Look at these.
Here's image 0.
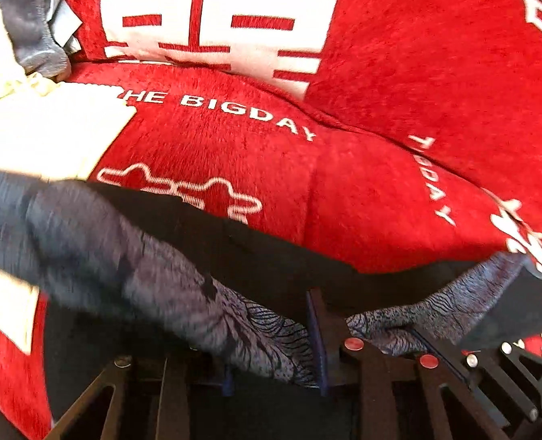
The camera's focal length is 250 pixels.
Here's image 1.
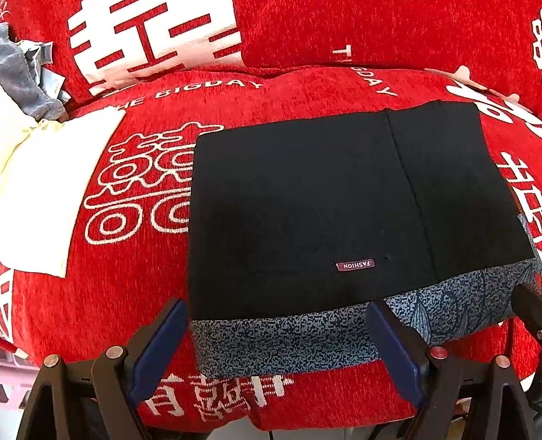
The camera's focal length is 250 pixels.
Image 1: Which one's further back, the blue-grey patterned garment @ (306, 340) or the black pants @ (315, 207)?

The black pants is deeper.

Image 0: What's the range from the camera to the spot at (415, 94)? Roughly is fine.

I'd say 269 mm.

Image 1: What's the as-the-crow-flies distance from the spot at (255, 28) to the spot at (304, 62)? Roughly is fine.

Approximately 114 mm.

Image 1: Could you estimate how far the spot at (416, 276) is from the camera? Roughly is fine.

I'd say 128 mm.

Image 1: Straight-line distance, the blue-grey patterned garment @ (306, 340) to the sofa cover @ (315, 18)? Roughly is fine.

Around 452 mm, point to point.

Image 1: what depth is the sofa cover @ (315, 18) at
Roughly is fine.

Roughly 314 mm.

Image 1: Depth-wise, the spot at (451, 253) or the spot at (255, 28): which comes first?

Going with the spot at (451, 253).

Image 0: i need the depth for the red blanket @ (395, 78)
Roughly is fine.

It's about 266 mm away.

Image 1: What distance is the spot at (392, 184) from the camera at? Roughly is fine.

It's roughly 158 mm from the lens.

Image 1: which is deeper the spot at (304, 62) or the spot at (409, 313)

The spot at (304, 62) is further away.

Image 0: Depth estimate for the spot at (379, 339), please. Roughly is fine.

I'd say 115 mm.

